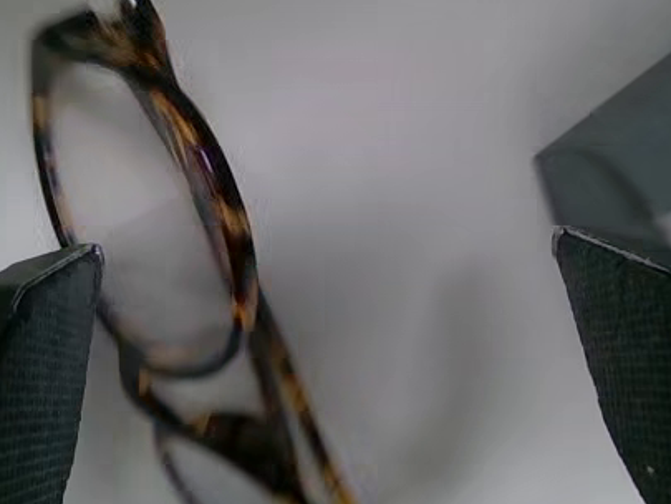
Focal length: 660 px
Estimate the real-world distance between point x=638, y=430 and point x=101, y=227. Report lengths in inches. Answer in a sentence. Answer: It's about 3.5 inches.
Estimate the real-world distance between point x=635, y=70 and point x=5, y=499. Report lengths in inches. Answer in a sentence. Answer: It's about 7.1 inches.
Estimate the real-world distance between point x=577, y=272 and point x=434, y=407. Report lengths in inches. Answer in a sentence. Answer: It's about 2.7 inches.
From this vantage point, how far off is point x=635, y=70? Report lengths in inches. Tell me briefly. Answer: Maybe 7.2 inches.
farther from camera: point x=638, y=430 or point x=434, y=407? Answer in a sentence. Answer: I think point x=434, y=407.
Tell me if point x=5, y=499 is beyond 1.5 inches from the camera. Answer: yes
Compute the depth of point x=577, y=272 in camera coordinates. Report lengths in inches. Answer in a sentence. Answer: Its depth is about 3.9 inches.
